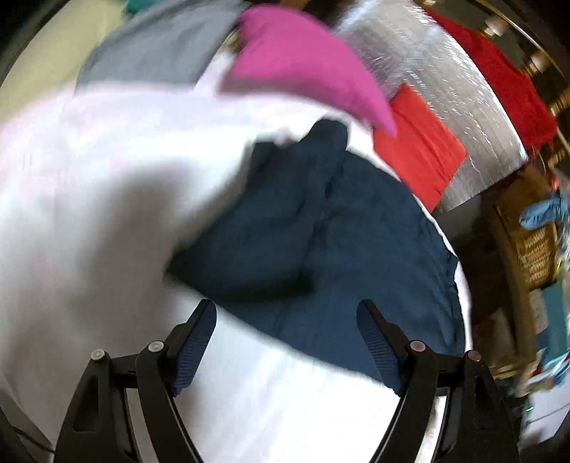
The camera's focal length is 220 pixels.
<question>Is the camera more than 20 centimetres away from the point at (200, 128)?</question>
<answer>yes</answer>
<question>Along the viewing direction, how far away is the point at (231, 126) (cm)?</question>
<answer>Around 29.3 centimetres.</answer>
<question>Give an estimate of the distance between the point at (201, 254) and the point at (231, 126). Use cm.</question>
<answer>Best guess: 22.9 centimetres.</answer>
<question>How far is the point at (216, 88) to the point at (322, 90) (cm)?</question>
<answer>They're about 22.5 centimetres apart.</answer>
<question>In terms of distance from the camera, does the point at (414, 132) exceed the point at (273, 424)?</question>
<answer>yes</answer>
